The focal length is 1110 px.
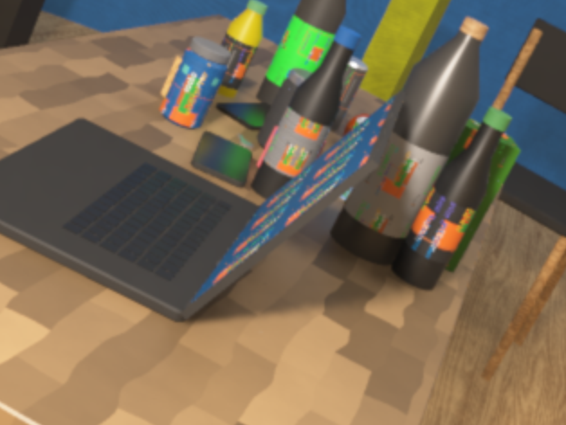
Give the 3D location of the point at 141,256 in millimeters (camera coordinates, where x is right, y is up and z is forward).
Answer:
(-132, -41, 1041)

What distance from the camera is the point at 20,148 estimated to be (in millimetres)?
1153

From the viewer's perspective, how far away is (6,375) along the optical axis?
795mm

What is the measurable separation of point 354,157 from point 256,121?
0.66 m

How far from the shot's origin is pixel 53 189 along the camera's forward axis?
1.09 meters

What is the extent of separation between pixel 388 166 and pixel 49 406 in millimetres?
625

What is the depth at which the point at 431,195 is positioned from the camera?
1315 millimetres

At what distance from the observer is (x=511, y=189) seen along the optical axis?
279.1cm

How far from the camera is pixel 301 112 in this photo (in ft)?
4.41

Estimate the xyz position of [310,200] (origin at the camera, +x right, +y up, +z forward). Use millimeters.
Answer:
(25, 10, 968)

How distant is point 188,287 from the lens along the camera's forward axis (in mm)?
1025

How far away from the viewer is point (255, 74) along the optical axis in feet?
6.45

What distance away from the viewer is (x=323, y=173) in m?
1.08

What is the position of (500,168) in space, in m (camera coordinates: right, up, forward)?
(0.276, 0.056, 1.393)

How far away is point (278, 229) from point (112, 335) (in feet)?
0.55
